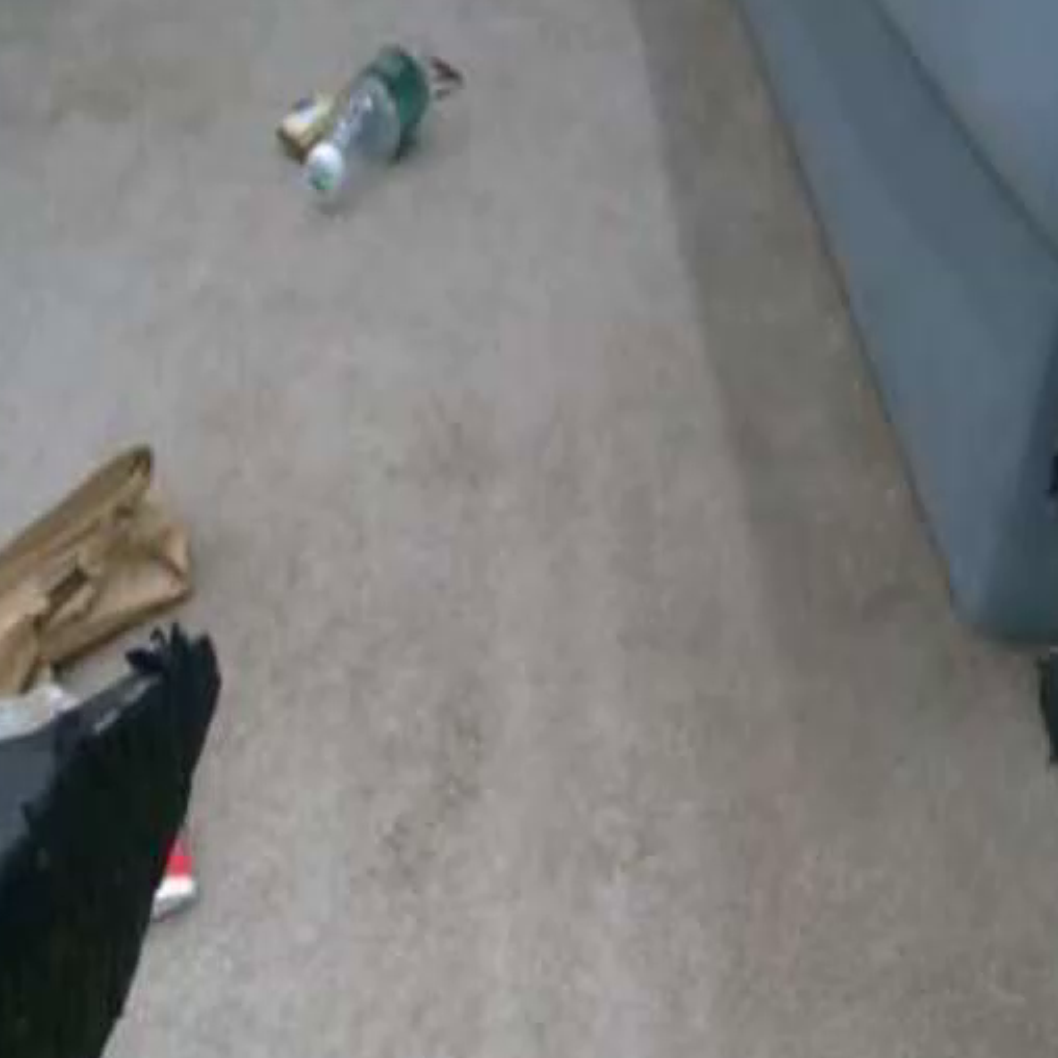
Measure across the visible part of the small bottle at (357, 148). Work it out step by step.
Real size: about 15.4 cm
Opposite edges: (321, 202), (416, 60)
Size in pixels = sqrt((416 - 321)^2 + (202 - 60)^2) = 171 px
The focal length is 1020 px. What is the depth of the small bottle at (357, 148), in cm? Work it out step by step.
Depth = focal length * real size / size in pixels = 1020 * 15.4 / 171 = 91.9 cm
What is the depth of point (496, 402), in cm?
72.1
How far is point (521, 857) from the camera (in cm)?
50.0
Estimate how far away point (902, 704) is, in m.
0.557
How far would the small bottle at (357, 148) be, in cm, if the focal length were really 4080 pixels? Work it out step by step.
Depth = focal length * real size / size in pixels = 4080 * 15.4 / 171 = 367.4 cm
